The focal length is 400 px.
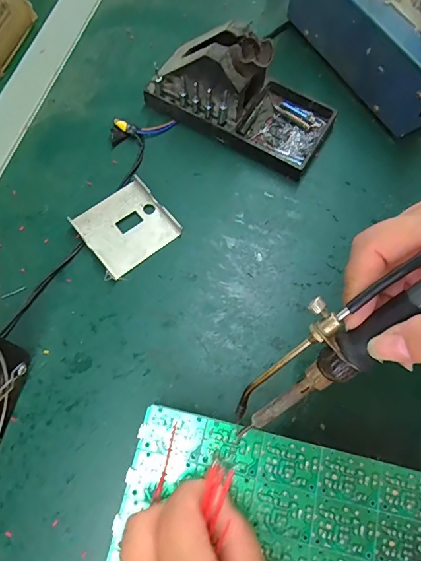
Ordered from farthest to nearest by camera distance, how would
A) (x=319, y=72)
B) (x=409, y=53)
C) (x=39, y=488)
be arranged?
(x=319, y=72)
(x=409, y=53)
(x=39, y=488)

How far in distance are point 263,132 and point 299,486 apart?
0.946 feet

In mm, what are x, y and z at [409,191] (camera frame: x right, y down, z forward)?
(174, -78, 352)

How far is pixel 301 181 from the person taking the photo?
0.358m

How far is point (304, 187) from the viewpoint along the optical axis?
1.164ft

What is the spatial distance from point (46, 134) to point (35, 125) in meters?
0.016

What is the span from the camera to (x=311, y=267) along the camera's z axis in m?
0.327

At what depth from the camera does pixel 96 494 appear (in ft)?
0.884

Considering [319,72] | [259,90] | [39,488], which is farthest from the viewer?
[319,72]

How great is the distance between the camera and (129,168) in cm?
35.9

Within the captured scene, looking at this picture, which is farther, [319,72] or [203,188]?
[319,72]

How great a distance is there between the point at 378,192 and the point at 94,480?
32.0 centimetres

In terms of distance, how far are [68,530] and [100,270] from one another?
0.180 m

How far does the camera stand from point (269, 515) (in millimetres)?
228

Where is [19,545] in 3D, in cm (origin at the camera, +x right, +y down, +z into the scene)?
(-12.1, 16.8, 25.7)

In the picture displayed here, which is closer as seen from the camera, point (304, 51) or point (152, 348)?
point (152, 348)

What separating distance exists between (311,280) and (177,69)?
0.211m

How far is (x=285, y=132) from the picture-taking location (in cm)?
36.8

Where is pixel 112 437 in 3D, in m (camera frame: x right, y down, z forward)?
(-0.068, 0.110, 0.281)

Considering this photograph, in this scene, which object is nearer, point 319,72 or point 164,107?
point 164,107

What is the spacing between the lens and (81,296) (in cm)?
31.6

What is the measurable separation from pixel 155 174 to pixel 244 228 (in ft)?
0.304

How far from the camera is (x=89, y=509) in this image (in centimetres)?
26.6
